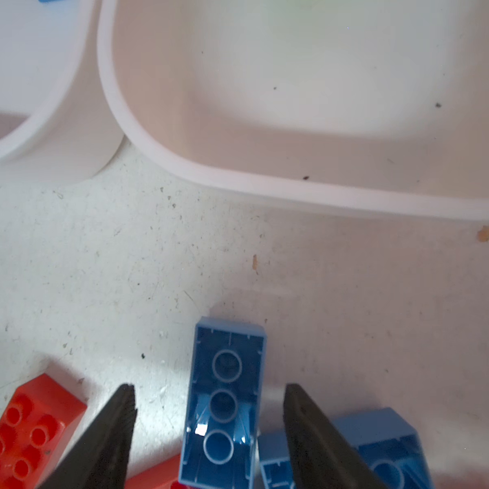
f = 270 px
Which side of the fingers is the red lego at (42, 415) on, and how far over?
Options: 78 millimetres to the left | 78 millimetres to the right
78 millimetres to the left
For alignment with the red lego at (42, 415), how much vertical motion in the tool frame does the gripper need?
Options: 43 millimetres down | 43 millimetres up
43 millimetres down
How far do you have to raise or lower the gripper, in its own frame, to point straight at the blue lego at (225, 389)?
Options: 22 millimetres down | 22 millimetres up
22 millimetres down
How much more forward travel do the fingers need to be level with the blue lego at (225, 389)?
20 millimetres
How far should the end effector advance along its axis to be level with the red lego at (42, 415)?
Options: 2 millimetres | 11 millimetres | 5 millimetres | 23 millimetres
23 millimetres
